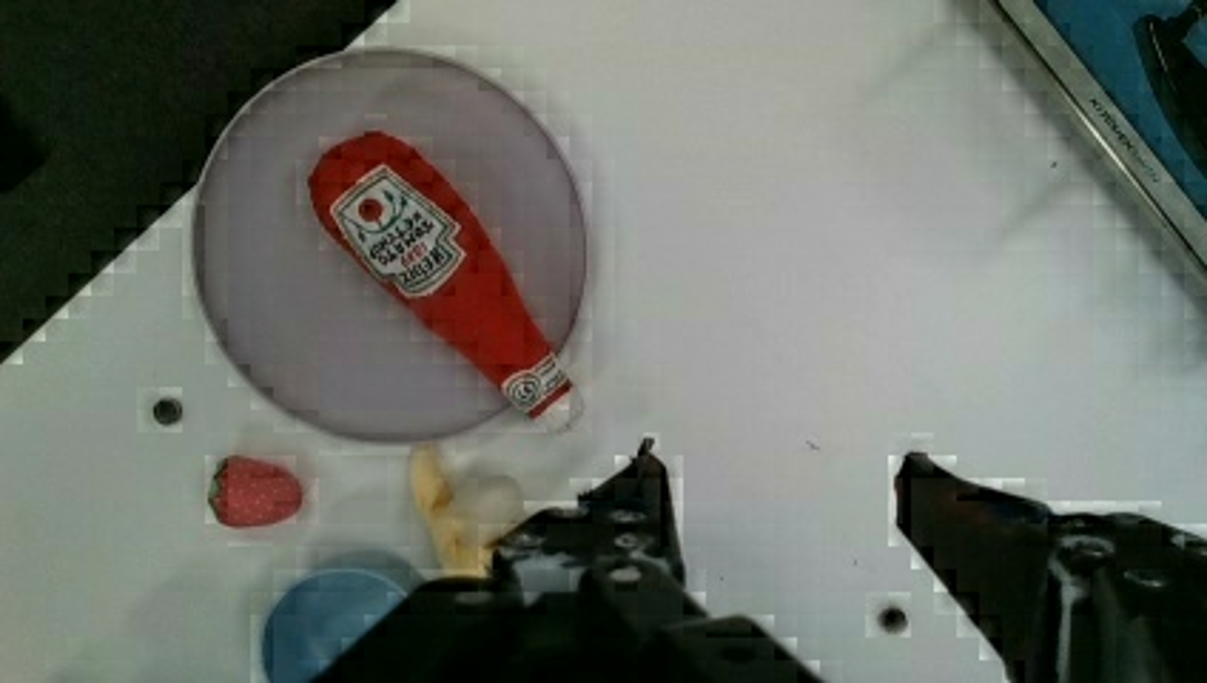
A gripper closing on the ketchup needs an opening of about 6 cm.
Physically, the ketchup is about 21 cm in length.
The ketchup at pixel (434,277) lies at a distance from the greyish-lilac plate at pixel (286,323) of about 10 cm.
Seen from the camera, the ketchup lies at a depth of 52 cm.
